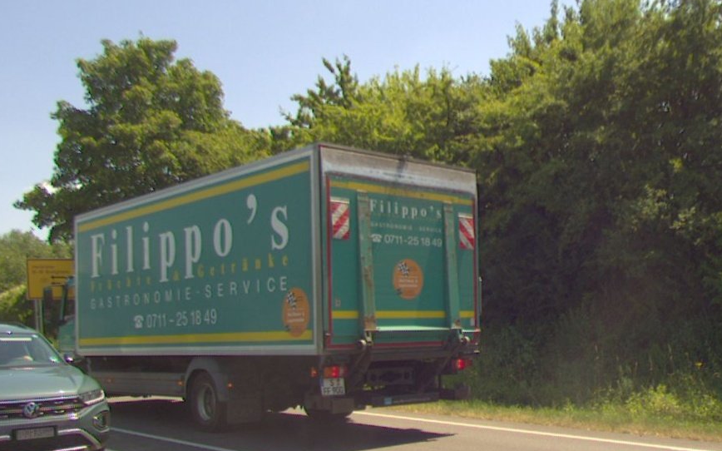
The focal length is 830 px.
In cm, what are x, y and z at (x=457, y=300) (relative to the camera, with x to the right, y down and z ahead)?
(110, 83, 943)

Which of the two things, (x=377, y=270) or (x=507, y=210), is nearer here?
(x=377, y=270)

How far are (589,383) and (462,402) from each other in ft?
18.4

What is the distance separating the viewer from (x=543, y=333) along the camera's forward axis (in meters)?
10.3

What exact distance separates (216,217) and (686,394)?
7895mm

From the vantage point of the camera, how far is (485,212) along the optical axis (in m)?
9.88

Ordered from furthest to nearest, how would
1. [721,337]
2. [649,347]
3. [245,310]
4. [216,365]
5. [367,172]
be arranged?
1. [649,347]
2. [721,337]
3. [216,365]
4. [245,310]
5. [367,172]

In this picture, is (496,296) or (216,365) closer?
(496,296)

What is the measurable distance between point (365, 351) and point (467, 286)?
144 centimetres

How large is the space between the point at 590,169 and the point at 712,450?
8.35 meters

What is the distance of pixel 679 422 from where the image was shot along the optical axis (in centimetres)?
1166

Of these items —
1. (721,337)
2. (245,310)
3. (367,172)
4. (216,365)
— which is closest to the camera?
(367,172)

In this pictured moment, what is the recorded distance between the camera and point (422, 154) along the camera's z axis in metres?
9.35

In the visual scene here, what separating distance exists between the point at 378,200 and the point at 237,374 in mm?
4865

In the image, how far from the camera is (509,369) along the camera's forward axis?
32.6 feet

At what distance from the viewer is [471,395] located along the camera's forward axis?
33.5ft

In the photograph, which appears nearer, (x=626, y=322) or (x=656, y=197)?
(x=656, y=197)

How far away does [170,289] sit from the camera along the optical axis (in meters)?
12.7

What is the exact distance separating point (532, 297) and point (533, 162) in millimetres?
1690

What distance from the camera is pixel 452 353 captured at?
9386mm

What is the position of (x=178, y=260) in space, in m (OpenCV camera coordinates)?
(-2.57, 0.52, 12.57)

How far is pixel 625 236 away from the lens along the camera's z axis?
15.1 m

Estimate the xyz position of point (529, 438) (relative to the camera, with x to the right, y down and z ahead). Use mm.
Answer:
(2183, 2699, 10492)
